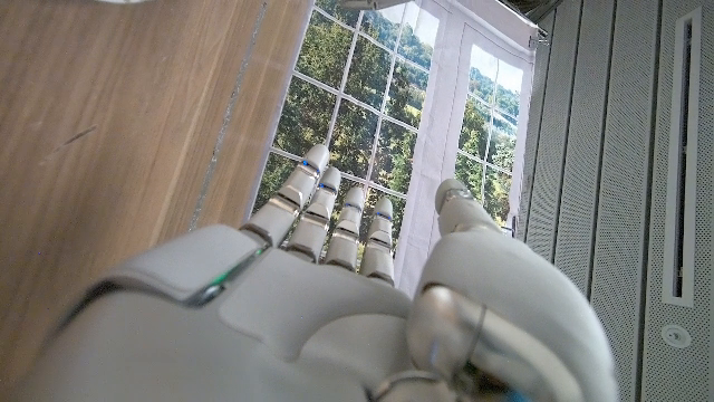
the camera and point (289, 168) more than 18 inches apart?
Yes
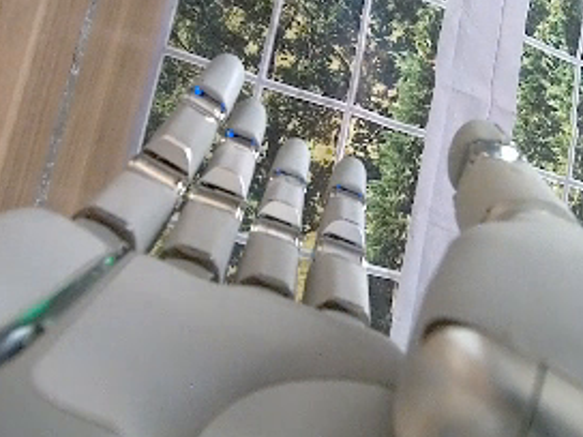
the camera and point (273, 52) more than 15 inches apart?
Yes
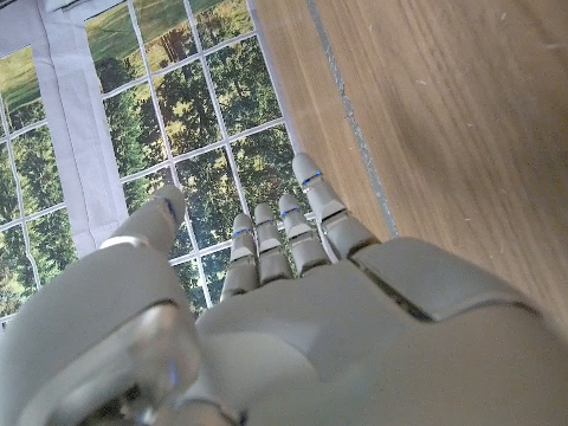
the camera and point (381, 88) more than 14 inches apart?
No
